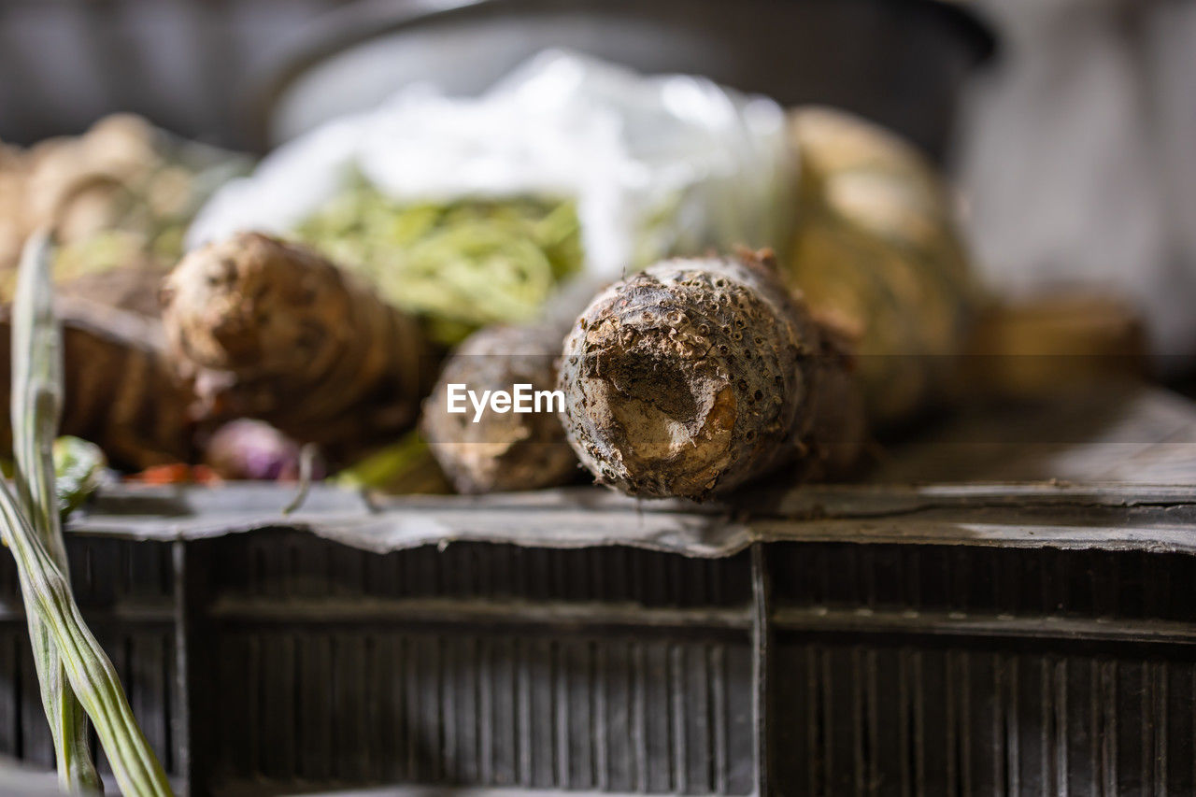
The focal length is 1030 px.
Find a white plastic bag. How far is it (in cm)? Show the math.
Location: (547, 151)
Edge pixels: (212, 199), (786, 156)
Apparent size = √((786 − 212)² + (199 − 156)²) = 576 px
True size ≈ 27.0 cm
Depth = focal length × true size ÷ apparent size = 1030 × 27.0 ÷ 576 = 48.3 cm
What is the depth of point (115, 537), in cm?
32.2
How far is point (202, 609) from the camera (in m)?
0.322
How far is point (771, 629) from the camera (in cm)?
29.7
